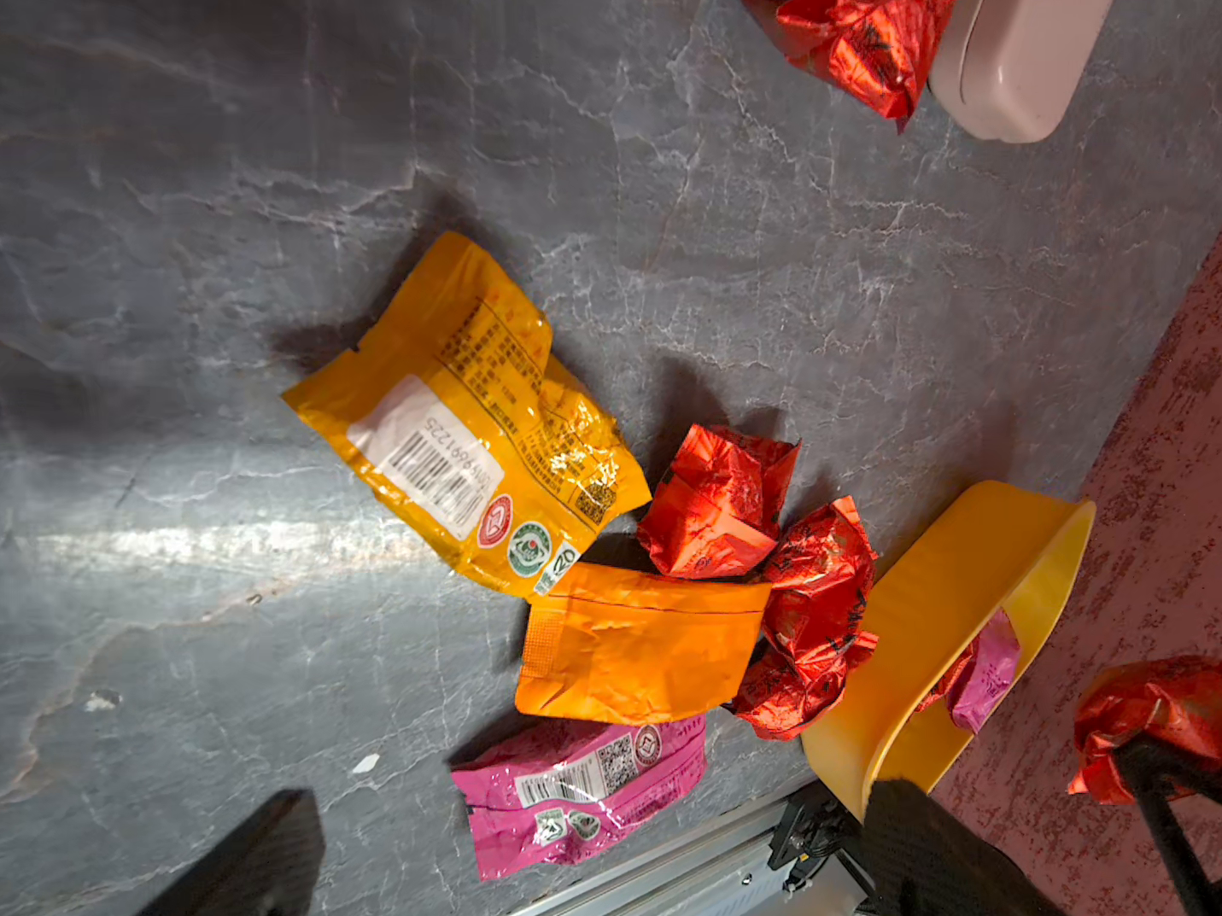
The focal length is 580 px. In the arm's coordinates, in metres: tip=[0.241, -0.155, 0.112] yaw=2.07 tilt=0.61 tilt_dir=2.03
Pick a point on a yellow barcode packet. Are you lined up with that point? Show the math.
Yellow barcode packet: at (477, 439)
Spot straight below the gripper: (394, 529)
Gap right in the image ≈ 0.015 m
Gap up in the image ≈ 0.035 m
Image right, in the arm's axes = (cos(yaw), sin(yaw)) = (cos(2.07), sin(2.07)) = (-0.479, 0.878)
Image up, in the arm's axes = (-sin(yaw), cos(yaw)) = (-0.878, -0.479)
Move = gap right × image right + gap up × image up = 0.015 × (-0.479, 0.878) + 0.035 × (-0.878, -0.479) = (-0.038, -0.004) m
New position = tip + move = (0.241, -0.155) + (-0.038, -0.004) = (0.203, -0.159) m
Length of the move = √((-0.038)² + (-0.004)²) = 0.038 m
Lined up (within 0.02 m)? 0.038 ≥ 0.02, so no
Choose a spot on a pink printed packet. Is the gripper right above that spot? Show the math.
Pink printed packet: at (569, 784)
Spot straight below the gripper: (394, 529)
Gap right in the image ≈ 0.038 m
Gap up in the image ≈ -0.105 m
Image right, in the arm's axes = (cos(yaw), sin(yaw)) = (cos(2.07), sin(2.07)) = (-0.479, 0.878)
Image up, in the arm's axes = (-sin(yaw), cos(yaw)) = (-0.878, -0.479)
Move = gap right × image right + gap up × image up = 0.038 × (-0.479, 0.878) + (-0.105) × (-0.878, -0.479) = (0.074, 0.084) m
New position = tip + move = (0.241, -0.155) + (0.074, 0.084) = (0.315, -0.071) m
Length of the move = √(0.074² + 0.084²) = 0.112 m
Lined up (within 0.02 m)? 0.112 ≥ 0.02, so no
